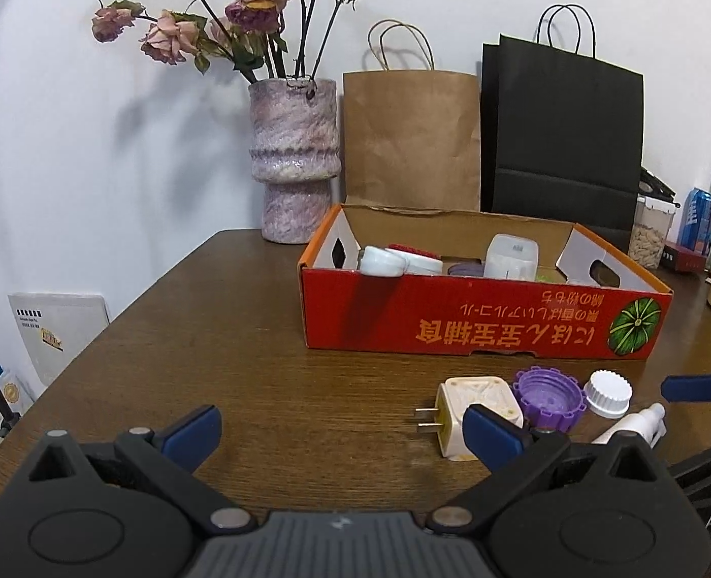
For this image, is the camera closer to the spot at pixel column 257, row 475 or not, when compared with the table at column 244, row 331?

yes

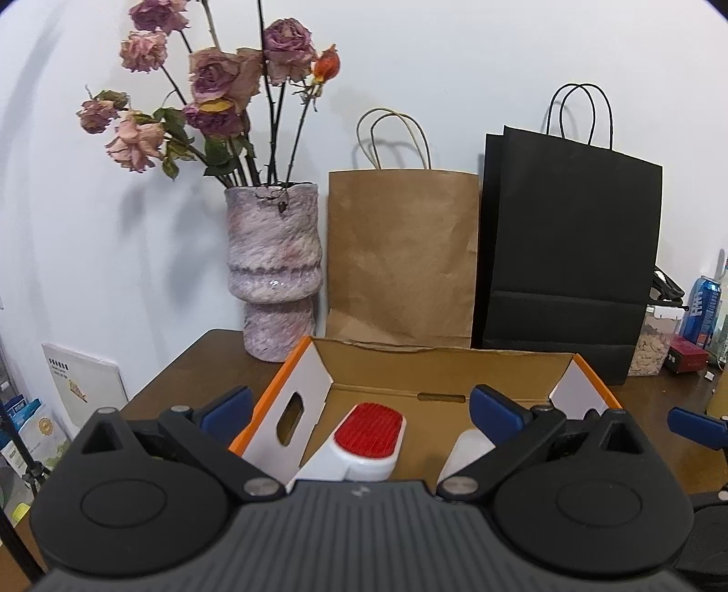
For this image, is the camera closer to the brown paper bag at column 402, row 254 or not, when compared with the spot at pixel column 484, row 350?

no

